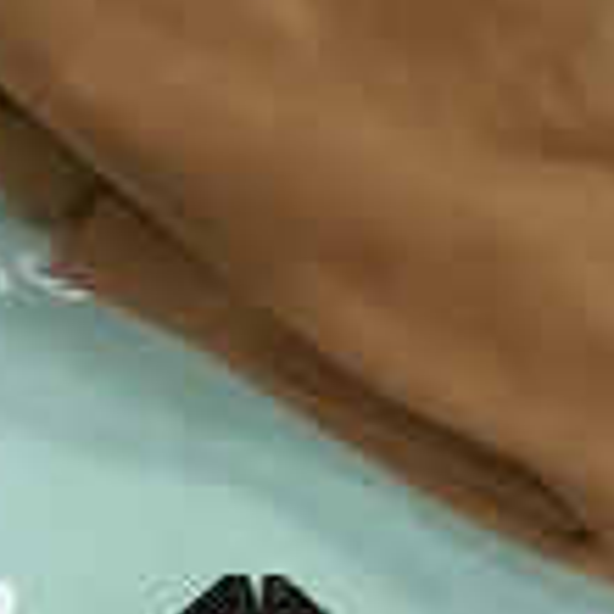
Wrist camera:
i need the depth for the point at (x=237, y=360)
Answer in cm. 31.5 cm
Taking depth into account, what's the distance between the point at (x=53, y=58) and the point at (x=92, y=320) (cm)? 5.8 cm
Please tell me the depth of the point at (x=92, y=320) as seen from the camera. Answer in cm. 29.8 cm
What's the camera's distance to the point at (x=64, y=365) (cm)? 29.3 cm
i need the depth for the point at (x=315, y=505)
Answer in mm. 334 mm
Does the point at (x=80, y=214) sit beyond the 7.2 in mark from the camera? yes
